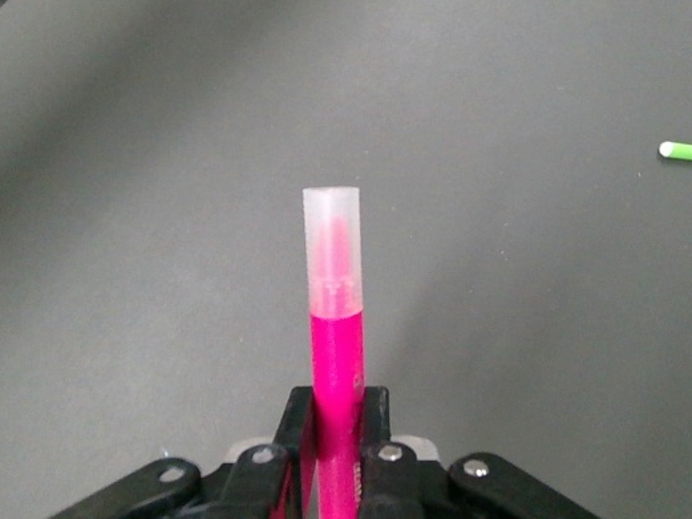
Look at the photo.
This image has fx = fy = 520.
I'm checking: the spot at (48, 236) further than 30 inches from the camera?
No.
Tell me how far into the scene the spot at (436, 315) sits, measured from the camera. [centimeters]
47.7 centimeters.
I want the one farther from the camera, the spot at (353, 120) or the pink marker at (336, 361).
The spot at (353, 120).
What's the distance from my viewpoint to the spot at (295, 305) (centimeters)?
46.8 centimeters.
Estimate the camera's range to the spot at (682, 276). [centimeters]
50.2 centimeters.
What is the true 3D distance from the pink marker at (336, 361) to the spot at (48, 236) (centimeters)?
40.8 centimeters.
